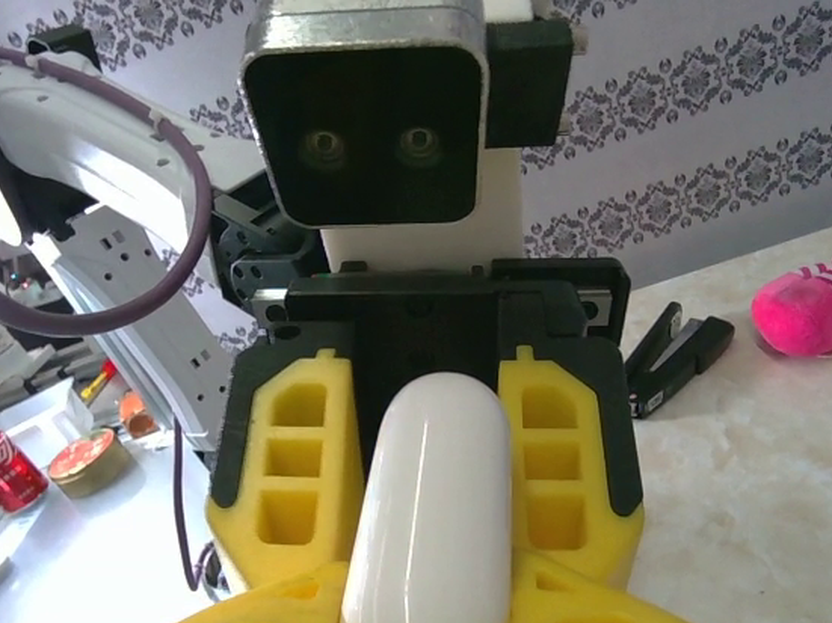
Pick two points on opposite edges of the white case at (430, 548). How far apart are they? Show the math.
Physical size ≈ 2.0 cm
Edges: (356, 544), (511, 554)
Apparent size = √((511 − 356)² + (554 − 544)²) = 155 px
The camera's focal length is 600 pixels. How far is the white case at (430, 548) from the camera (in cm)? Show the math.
Depth = focal length × physical size / apparent size = 600 × 2.0 / 155 = 7.7 cm
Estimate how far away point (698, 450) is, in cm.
49.0
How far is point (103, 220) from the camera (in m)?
0.403
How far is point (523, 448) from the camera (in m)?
0.112
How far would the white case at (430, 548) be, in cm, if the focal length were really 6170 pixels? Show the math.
Depth = focal length × physical size / apparent size = 6170 × 2.0 / 155 = 79.6 cm
